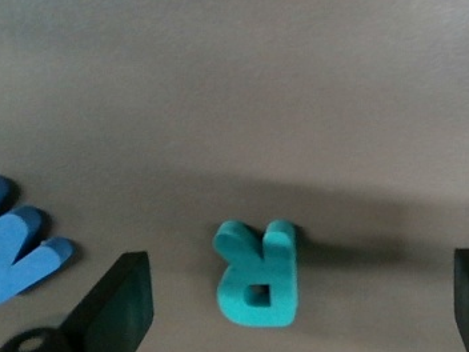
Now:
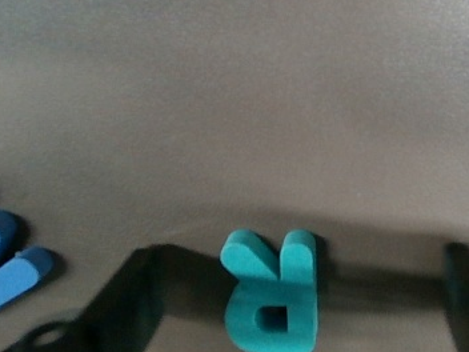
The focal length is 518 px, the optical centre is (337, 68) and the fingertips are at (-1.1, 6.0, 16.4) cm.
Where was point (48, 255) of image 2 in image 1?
[68, 243]
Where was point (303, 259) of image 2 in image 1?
[284, 244]
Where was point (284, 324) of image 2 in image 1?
[268, 299]
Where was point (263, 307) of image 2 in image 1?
[249, 285]
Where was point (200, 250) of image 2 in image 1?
[197, 234]
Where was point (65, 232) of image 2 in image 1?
[82, 224]
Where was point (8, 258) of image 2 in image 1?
[35, 246]
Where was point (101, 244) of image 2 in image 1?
[113, 234]
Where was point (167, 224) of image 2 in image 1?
[168, 216]
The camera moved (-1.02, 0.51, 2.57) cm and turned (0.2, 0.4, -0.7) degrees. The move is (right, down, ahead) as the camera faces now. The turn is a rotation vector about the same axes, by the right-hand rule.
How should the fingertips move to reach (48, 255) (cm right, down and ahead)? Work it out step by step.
Same point in image 1: (68, 243)
Lens distortion: small
With the camera's turn undone = (68, 243) rotated by (-0.2, -0.4, 0.7) degrees = (61, 242)
Shift in x = 61 − 48 = 13 px
Pixels from centre = 61 − 337 = -276 px
Depth = (focal length × move right − pixels from centre × move ahead) ÷ shift = (518 × (-1.02) − (-276) × 2.57) ÷ 13 = (-528.36 − (-709.32)) ÷ 13 = 180.96 ÷ 13 = 13.9 cm
Right of the camera ≈ -7.9 cm
Down from the camera ≈ 5.1 cm
Offset = (right, down, depth) − fingertips = (-7.9, 5.1, 13.9) − (-1.1, 6.0, 16.4) = (-6.8, -0.9, -2.5) cm
Would closing now pinch that exact spot? no
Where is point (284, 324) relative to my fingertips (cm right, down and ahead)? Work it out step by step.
Same point in image 1: (268, 299)
Lens distortion: small
With the camera's turn undone = (268, 299) rotated by (-0.2, -0.4, 0.7) degrees = (261, 301)
Shift in x = 261 − 284 = -23 px
Pixels from centre = 261 − 337 = -76 px
Depth = (focal length × move right − pixels from centre × move ahead) ÷ shift = (518 × (-1.02) − (-76) × 2.57) ÷ (-23) = (-528.36 − (-195.32)) ÷ (-23) = -333.04 ÷ (-23) = 14.5 cm
Right of the camera = (x − centre x) × depth ÷ focal length = (284 − 337) × 14.5 ÷ 518 = -1.5 cm
Down from the camera = (y − centre y) × depth ÷ focal length = (324 − 68) × 14.5 ÷ 518 = 7.2 cm
Offset = (right, down, depth) − fingertips = (-1.5, 7.2, 14.5) − (-1.1, 6.0, 16.4) = (-0.4, 1.2, -1.9) cm
Would closing now pinch that exact spot? maybe
